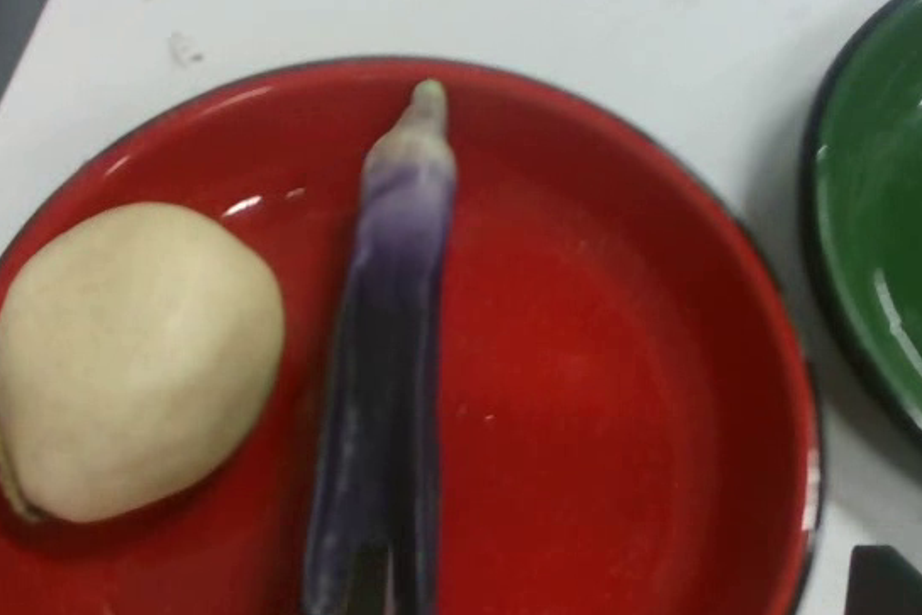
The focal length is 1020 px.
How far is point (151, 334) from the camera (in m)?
0.259
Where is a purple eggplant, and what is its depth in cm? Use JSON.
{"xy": [383, 392], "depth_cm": 27.7}
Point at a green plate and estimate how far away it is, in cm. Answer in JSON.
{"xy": [917, 205], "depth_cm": 33.2}
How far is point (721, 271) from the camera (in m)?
0.298
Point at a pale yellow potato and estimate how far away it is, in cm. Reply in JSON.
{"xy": [129, 365], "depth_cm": 25.7}
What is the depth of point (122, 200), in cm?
32.0
